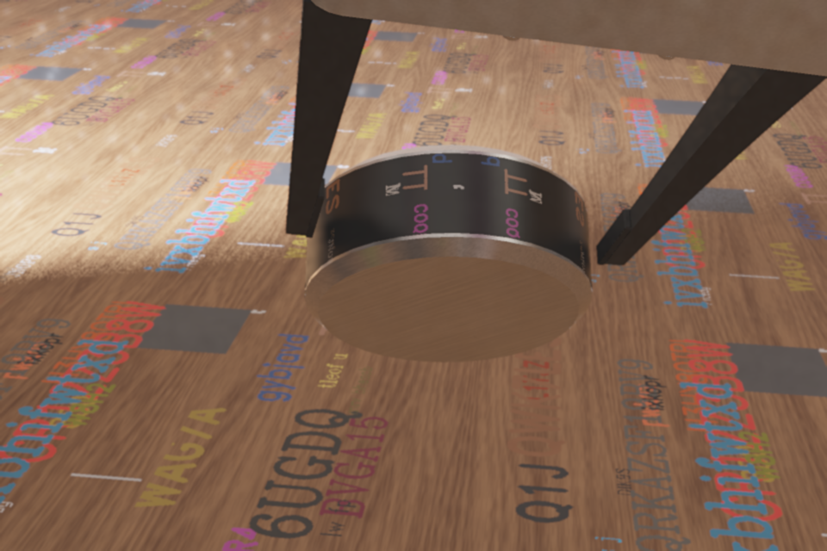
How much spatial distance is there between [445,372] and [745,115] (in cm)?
39.8

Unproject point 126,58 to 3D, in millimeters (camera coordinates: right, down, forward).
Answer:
(-317, -240, 1466)

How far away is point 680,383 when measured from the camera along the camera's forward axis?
2.281 feet

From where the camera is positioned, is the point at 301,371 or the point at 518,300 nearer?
the point at 518,300

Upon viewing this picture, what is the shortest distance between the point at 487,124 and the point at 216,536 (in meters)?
0.74

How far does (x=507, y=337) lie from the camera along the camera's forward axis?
409mm

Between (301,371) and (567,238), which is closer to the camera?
(567,238)

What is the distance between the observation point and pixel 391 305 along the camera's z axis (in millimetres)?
387

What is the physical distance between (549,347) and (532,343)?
32.5 cm

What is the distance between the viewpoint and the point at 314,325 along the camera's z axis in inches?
29.72

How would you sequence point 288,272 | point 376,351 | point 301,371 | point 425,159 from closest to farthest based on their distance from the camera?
point 425,159, point 376,351, point 301,371, point 288,272

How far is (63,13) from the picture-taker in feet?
5.69

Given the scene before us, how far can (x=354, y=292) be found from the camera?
379 millimetres

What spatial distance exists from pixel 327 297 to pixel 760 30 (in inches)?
6.21

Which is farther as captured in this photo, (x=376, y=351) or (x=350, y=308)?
(x=376, y=351)

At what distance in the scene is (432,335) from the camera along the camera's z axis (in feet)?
1.34

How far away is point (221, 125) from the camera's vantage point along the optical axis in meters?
1.19

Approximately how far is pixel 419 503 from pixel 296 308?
0.766ft

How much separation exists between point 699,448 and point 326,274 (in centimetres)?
30.9

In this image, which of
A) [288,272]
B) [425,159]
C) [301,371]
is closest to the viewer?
[425,159]

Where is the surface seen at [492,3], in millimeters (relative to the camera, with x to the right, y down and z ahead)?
(15, -54, 261)

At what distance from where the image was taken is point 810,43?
27.3 centimetres

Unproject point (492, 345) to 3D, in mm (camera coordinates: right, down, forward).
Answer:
(25, 22, 415)
